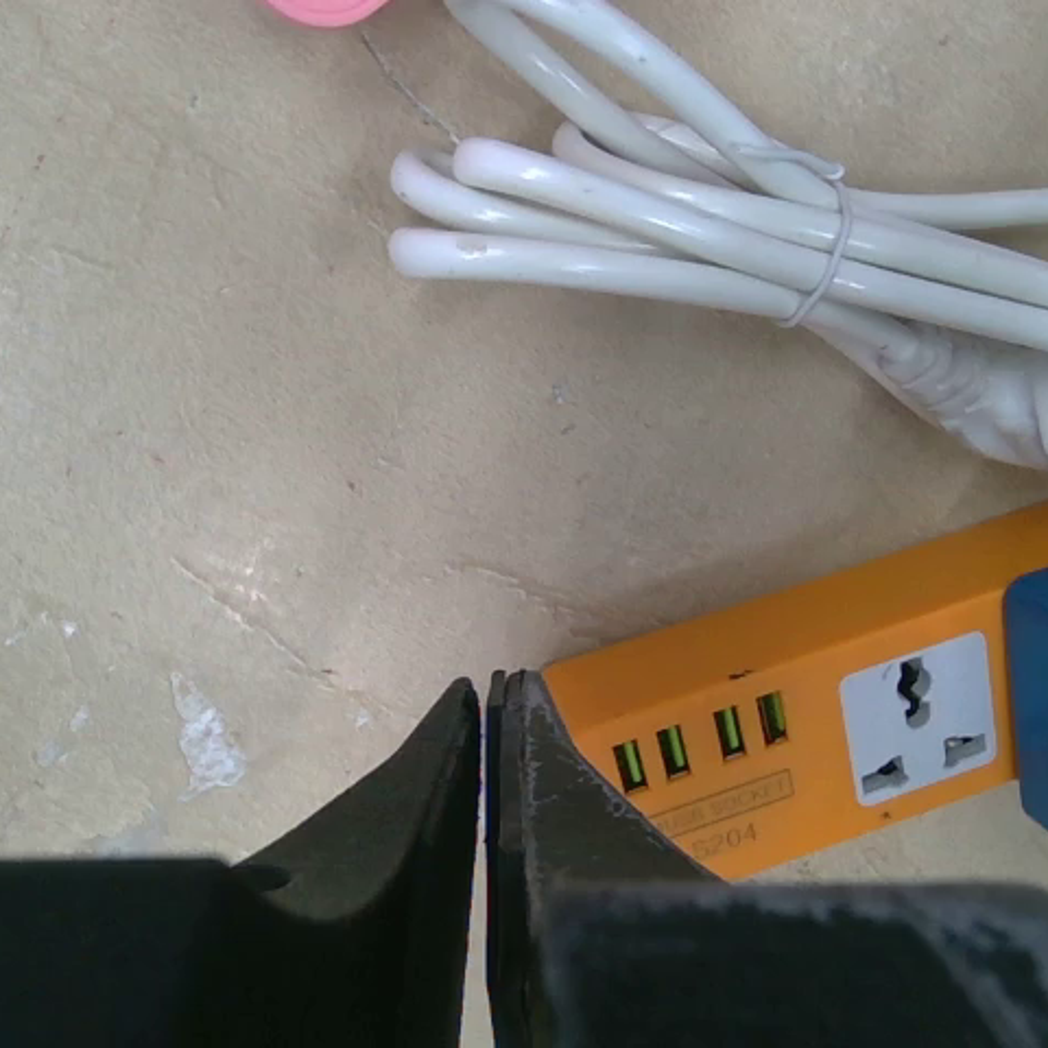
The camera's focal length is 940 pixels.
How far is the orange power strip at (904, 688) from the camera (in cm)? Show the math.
Actual span ≈ 5.5 cm
Edges: (864, 566), (943, 805)
Span in the image = √((943 − 864)² + (805 − 566)²) = 252 px
Distance = focal length × actual span / span in the image = 940 × 5.5 / 252 = 20.5 cm
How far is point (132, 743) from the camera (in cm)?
20.4
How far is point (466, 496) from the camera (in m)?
0.201
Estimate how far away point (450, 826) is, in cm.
9.3
